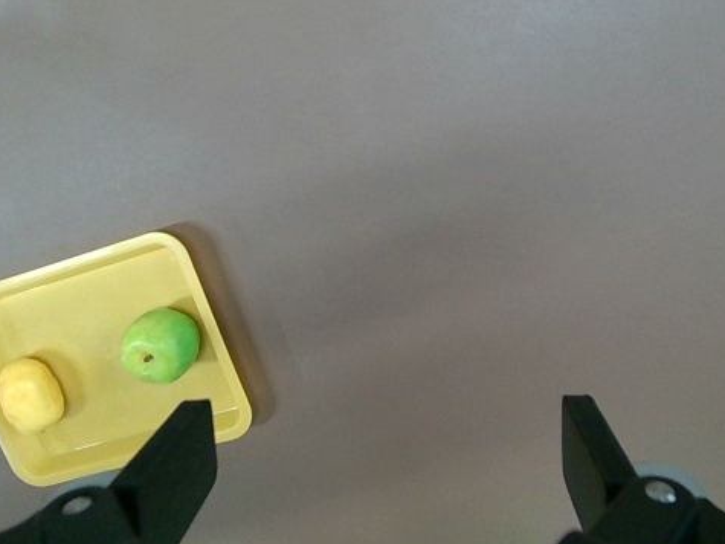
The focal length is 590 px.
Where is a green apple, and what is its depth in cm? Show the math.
Location: (161, 343)
Edges: (160, 309), (160, 382)
Size in pixels = 382 - 309 = 73 px
Real size ≈ 7.9 cm
Depth = focal length * real size / size in pixels = 590 * 7.9 / 73 = 63.8 cm
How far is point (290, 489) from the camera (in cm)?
73.6
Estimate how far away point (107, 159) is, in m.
0.670
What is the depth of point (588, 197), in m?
0.623
